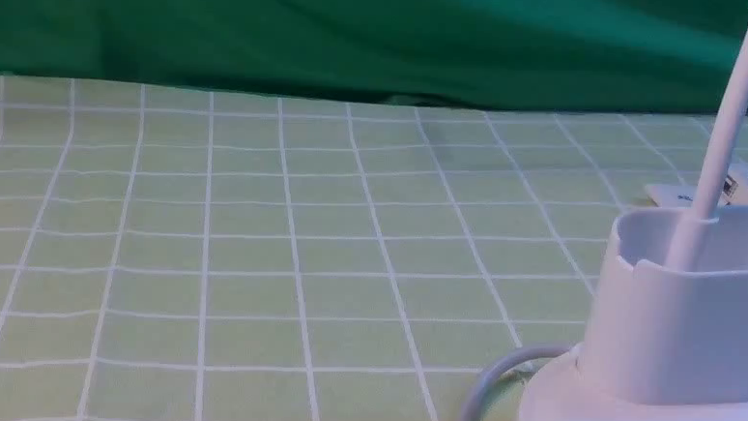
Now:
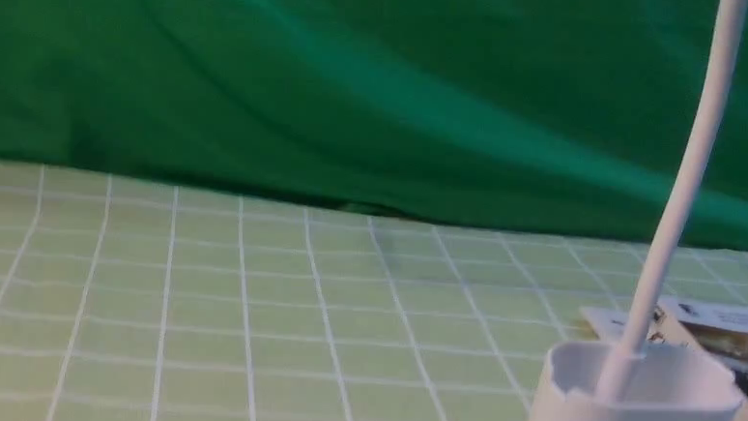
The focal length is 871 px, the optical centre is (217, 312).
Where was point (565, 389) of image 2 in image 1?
[633, 262]
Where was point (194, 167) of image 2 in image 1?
[229, 69]
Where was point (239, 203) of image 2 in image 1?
[278, 103]
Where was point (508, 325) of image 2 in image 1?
[569, 210]
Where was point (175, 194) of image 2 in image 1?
[211, 98]
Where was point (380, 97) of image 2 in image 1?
out of view
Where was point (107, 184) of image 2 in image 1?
[140, 93]
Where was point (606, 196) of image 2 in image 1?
[671, 65]
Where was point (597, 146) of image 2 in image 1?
[660, 10]
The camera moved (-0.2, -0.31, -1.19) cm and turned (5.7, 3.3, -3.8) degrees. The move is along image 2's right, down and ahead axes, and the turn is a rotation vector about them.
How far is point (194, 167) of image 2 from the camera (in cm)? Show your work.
Match in image 1: (229, 69)
Lens distortion: small
Without the rotation = (229, 69) rotated by (-5.7, -3.3, 3.8) degrees = (192, 160)
Parallax in y = 160 - 167 = -7 px, too small to triangulate
Depth ≈ 65.0 cm
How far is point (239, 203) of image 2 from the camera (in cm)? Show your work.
Match in image 1: (278, 103)
Lens distortion: small
Without the rotation = (278, 103) rotated by (-5.7, -3.3, 3.8) degrees = (238, 196)
Parallax in y = 196 - 203 = -7 px, too small to triangulate
Depth ≈ 65.1 cm
